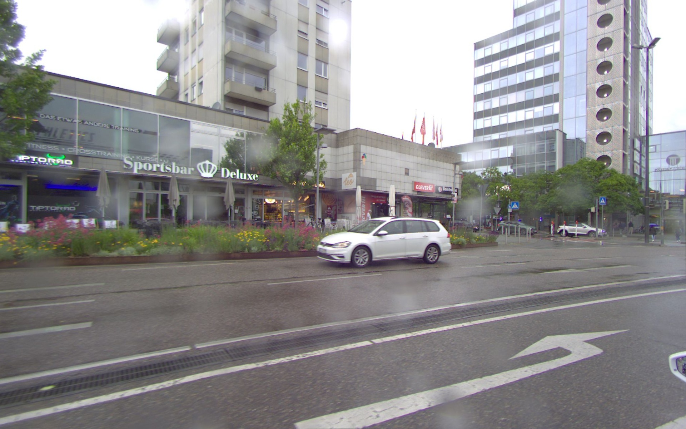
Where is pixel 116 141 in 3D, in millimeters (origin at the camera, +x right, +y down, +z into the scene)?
(-12720, -4039, 19548)

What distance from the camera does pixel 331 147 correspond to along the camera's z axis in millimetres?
28668

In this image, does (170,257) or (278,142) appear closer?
(170,257)

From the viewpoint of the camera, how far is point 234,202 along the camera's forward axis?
80.1 feet

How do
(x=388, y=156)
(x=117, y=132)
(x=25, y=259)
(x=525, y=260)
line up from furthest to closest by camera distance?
(x=388, y=156)
(x=117, y=132)
(x=525, y=260)
(x=25, y=259)

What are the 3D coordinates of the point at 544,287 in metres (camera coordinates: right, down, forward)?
(4.11, 1.40, 7.26)

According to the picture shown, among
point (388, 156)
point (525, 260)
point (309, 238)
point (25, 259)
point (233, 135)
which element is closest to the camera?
point (25, 259)

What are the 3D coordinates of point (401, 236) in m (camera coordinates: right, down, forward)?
(1.70, 0.58, 10.74)

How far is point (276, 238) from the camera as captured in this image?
41.5ft

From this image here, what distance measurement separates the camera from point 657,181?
193 feet

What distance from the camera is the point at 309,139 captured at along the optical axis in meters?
23.0

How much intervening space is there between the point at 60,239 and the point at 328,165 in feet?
67.8

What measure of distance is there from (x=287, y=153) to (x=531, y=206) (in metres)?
46.4

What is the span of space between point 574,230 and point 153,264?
39.5 metres

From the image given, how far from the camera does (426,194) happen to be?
3476 cm

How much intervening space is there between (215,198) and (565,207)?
153 ft

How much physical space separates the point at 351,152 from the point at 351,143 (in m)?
0.65

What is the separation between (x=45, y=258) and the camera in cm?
905

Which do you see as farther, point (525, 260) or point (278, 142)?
point (278, 142)

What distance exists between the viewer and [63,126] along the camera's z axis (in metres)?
18.0

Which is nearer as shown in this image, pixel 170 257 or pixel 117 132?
pixel 170 257

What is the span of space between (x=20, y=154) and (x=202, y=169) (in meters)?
8.28

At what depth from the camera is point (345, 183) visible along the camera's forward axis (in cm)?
2788
